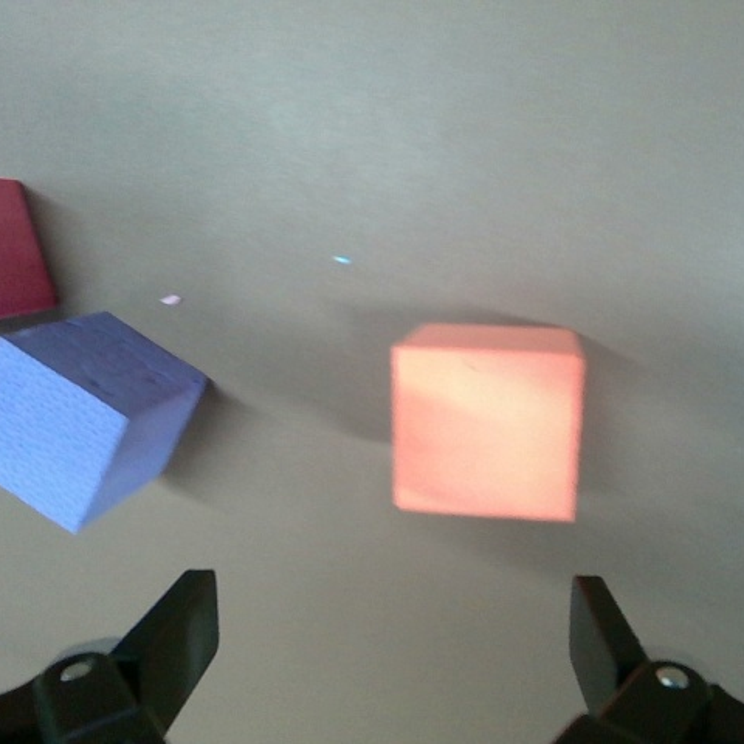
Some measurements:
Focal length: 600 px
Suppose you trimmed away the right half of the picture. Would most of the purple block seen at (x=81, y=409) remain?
yes

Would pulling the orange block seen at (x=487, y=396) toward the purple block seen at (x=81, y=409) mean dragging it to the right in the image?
no

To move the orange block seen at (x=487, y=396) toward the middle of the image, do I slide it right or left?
left

